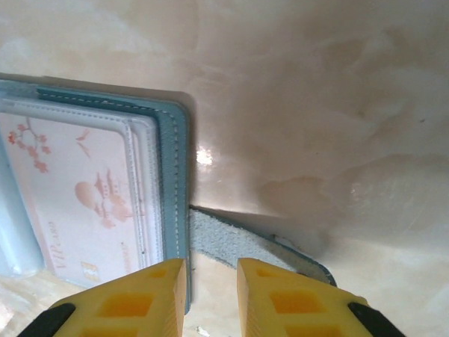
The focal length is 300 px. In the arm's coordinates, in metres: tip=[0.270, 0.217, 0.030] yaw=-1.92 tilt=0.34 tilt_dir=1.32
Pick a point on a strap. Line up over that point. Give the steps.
Strap: at (228, 240)
Spot straight below the gripper: (229, 231)
Offset right in the image ≈ -0.001 m
Offset up in the image ≈ -0.004 m
Image right, in the arm's axes = (cos(yaw), sin(yaw)) = (cos(-1.92), sin(-1.92)) = (-0.342, -0.940)
Image up, in the arm's axes = (-sin(yaw), cos(yaw)) = (0.940, -0.342)
Move = offset right * image right + offset up * image up = -0.001 * (-0.342, -0.940) + (-0.004) * (0.940, -0.342) = (-0.003, 0.002) m
Target = tip + move = (0.270, 0.217) + (-0.003, 0.002) = (0.267, 0.219) m
Length of the move = sqrt((-0.003)^2 + 0.002^2) = 0.004 m
Lined up before the move (within 0.02 m)? 0.004 < 0.02, so yes
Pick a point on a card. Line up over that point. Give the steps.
Card: at (75, 202)
Spot straight below the gripper: (229, 231)
Offset right in the image ≈ -0.062 m
Offset up in the image ≈ 0.005 m
Image right, in the arm's axes = (cos(yaw), sin(yaw)) = (cos(-1.92), sin(-1.92)) = (-0.342, -0.940)
Image up, in the arm's axes = (-sin(yaw), cos(yaw)) = (0.940, -0.342)
Move = offset right * image right + offset up * image up = -0.062 * (-0.342, -0.940) + 0.005 * (0.940, -0.342) = (0.026, 0.057) m
Target = tip + move = (0.270, 0.217) + (0.026, 0.057) = (0.296, 0.274) m
Length of the move = sqrt(0.026^2 + 0.057^2) = 0.063 m
Lined up before the move (within 0.02 m)? 0.063 >= 0.02, so no
